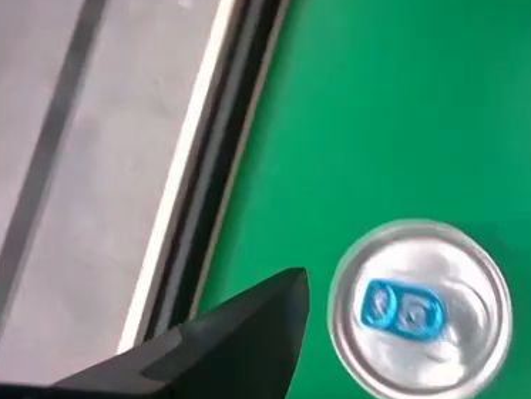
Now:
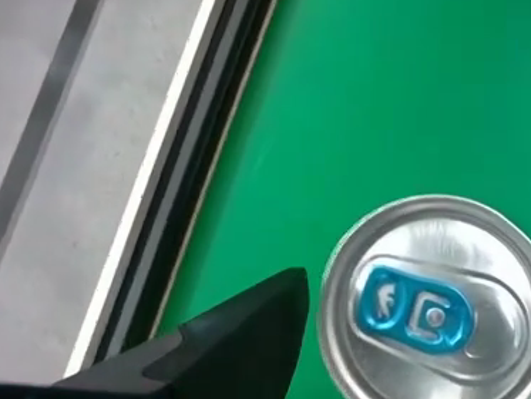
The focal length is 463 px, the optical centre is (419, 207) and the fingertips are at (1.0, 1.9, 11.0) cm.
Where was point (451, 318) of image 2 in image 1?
[430, 314]
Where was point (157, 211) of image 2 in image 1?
[184, 229]
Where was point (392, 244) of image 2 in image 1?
[384, 261]
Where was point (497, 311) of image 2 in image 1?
[466, 307]
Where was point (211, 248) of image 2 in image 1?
[232, 257]
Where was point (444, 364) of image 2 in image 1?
[427, 347]
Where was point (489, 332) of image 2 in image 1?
[459, 323]
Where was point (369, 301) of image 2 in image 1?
[368, 304]
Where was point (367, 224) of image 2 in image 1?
[365, 246]
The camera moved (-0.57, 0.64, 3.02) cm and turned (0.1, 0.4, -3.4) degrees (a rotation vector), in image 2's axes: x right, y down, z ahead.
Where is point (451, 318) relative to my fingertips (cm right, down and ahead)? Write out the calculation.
Match in image 1: (430, 314)
Lens distortion: small
Corrected for the turn = (430, 314) rotated by (-0.1, -0.4, 3.4) degrees = (420, 315)
Shift in x = 420 - 451 = -31 px
Pixels from centre = 420 - 419 = 1 px
Depth = (focal length * move right - pixels from centre * move ahead) / shift = (463 * (-0.57) - 1 * 3.02) / (-31) = (-263.91 - 3.02) / (-31) = -266.93 / (-31) = 8.6 cm
Right of the camera = (x - centre x) * depth / focal length = (451 - 419) * 8.6 / 463 = 0.6 cm
Down from the camera = (y - centre y) * depth / focal length = (318 - 207) * 8.6 / 463 = 2.1 cm
Offset = (right, down, depth) - fingertips = (0.6, 2.1, 8.6) - (1.0, 1.9, 11.0) = (-0.4, 0.2, -2.4) cm
If I closed now, would that point be between the fingertips? yes
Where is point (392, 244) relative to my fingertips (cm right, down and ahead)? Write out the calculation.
Match in image 1: (384, 261)
Lens distortion: small
Corrected for the turn = (384, 261) rotated by (-0.1, -0.4, 3.4) degrees = (378, 260)
Shift in y = 260 - 244 = 16 px
Pixels from centre = 260 - 207 = 53 px
Depth = (focal length * move down - pixels from centre * move ahead) / shift = (463 * 0.64 - 53 * 3.02) / 16 = (296.32 - 160.06) / 16 = 136.26 / 16 = 8.5 cm
Right of the camera = (x - centre x) * depth / focal length = (392 - 419) * 8.5 / 463 = -0.5 cm
Down from the camera = (y - centre y) * depth / focal length = (244 - 207) * 8.5 / 463 = 0.7 cm
Offset = (right, down, depth) - fingertips = (-0.5, 0.7, 8.5) - (1.0, 1.9, 11.0) = (-1.5, -1.2, -2.5) cm
If I closed now, would that point be between the fingertips? no
